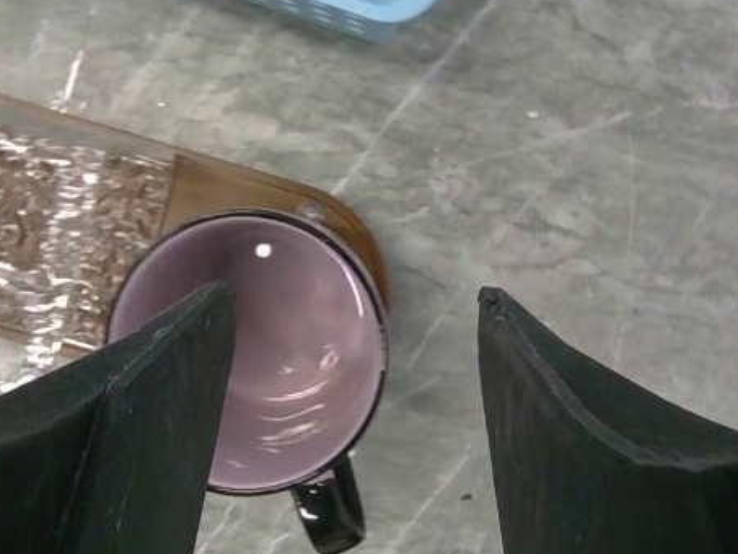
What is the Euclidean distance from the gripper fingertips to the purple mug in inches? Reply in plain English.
The purple mug sits 6.0 inches from the gripper's fingertips.
